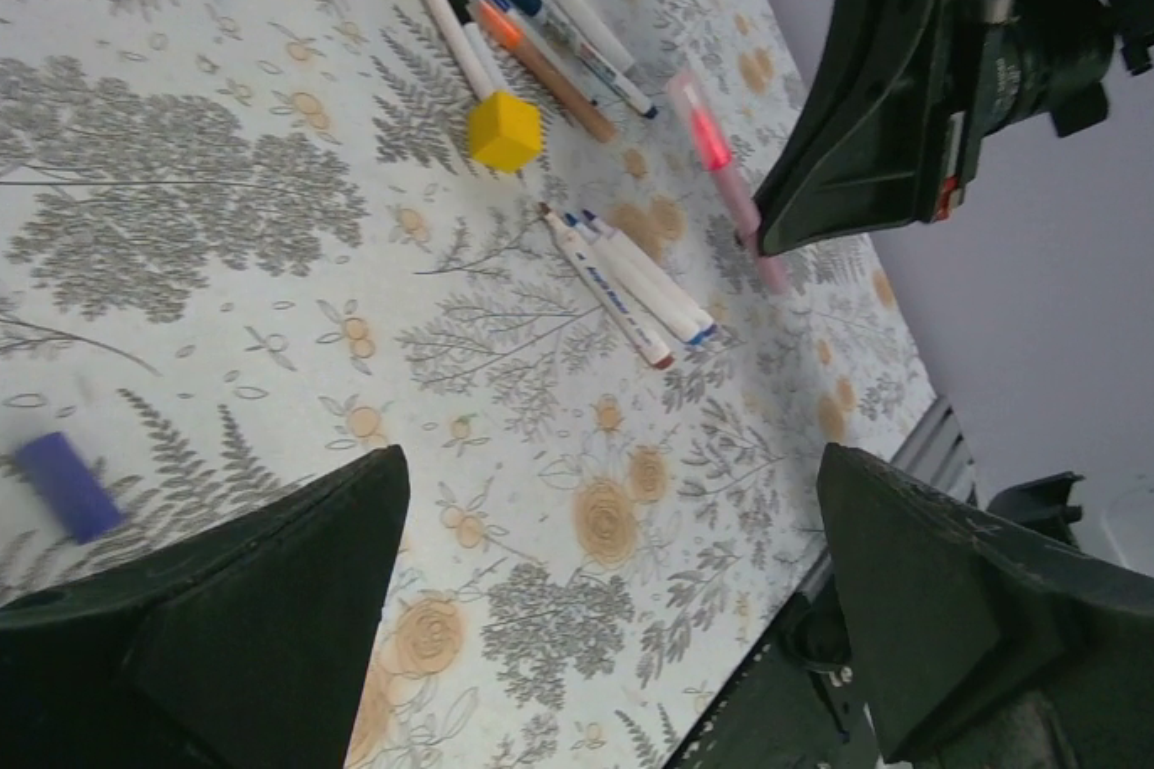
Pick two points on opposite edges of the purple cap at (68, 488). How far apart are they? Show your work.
Physical size: about 3.1 cm
Edges: (33, 440), (102, 534)
Apparent size = sqrt((102 - 33)^2 + (534 - 440)^2) = 117 px
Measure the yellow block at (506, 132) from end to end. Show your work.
Physical size: about 3.7 cm
Edges: (506, 93), (506, 172)
Apparent size = 172 - 93 = 79 px
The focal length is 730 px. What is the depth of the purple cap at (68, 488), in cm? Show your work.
Distance = focal length * physical size / apparent size = 730 * 3.1 / 117 = 19.3 cm
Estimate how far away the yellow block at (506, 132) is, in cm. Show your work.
Distance = focal length * physical size / apparent size = 730 * 3.7 / 79 = 34.2 cm
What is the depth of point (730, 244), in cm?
51.2
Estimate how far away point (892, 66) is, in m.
0.294
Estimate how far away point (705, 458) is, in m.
0.418
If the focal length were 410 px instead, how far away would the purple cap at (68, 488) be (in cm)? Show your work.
Distance = focal length * physical size / apparent size = 410 * 3.1 / 117 = 10.9 cm
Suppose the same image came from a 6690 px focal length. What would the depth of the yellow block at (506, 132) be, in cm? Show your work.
Distance = focal length * physical size / apparent size = 6690 * 3.7 / 79 = 313.3 cm
